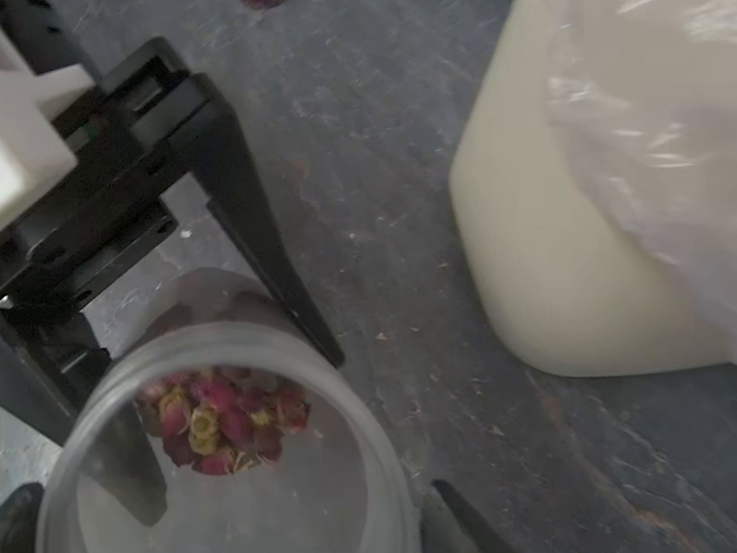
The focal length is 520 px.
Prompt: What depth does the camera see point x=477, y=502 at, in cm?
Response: 36.0

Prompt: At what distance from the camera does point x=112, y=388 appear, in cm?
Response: 8.3

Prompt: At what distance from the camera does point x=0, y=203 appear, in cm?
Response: 6.0

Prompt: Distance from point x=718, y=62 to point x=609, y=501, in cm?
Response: 28.0

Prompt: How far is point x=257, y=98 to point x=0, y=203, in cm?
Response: 42.0

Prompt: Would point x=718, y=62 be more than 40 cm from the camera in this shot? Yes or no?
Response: No.

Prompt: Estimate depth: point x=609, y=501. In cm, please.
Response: 37.5

